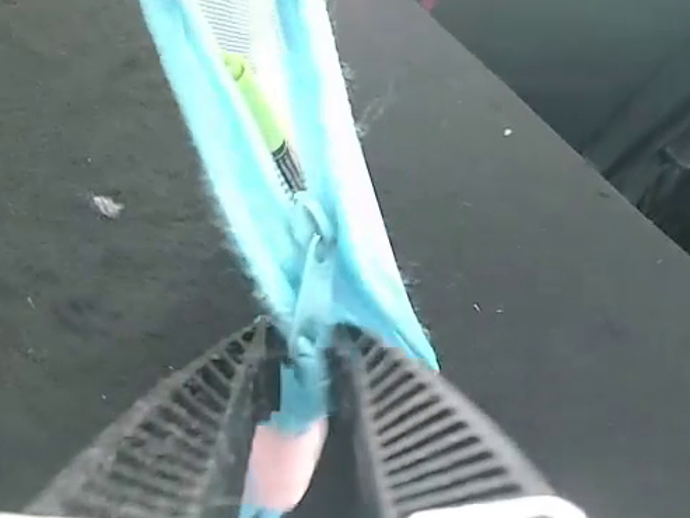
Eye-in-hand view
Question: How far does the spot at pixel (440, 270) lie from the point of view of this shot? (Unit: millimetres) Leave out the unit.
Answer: 335

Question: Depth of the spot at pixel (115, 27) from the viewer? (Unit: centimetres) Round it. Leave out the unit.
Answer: 36

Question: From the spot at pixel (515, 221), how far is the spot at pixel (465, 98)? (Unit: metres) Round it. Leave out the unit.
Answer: 0.11

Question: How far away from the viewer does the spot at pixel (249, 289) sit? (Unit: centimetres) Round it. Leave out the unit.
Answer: 28

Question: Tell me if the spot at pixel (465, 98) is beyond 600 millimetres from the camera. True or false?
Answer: False.

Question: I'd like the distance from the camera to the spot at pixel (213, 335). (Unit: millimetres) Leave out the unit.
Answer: 264

